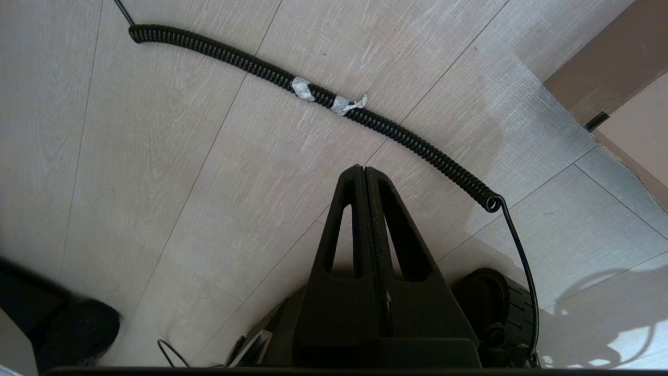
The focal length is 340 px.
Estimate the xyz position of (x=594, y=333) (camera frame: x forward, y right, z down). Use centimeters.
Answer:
(56.1, 43.9, 24.0)

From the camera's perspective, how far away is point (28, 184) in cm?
69.9

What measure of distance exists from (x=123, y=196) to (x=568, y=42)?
2.394ft

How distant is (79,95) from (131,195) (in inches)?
7.56

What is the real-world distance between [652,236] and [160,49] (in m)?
0.698

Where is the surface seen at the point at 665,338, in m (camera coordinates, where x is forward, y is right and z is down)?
(0.536, 0.531, 0.236)

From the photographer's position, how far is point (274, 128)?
483mm

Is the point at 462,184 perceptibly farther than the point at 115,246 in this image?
No

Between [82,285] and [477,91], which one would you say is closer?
[477,91]

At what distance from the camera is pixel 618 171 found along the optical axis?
1.310 ft

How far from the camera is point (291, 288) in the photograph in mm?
679

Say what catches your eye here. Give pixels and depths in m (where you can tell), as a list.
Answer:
- coiled black cable [313,96]
- shoebox [621,110]: 0.266 m

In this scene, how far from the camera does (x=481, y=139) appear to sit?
1.373ft

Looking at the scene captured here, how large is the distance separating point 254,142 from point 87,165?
1.179 ft

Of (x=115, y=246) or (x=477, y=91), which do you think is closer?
(x=477, y=91)

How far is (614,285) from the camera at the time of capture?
0.495 metres

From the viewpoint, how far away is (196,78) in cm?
46.7

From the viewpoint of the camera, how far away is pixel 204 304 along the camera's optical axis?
2.591ft
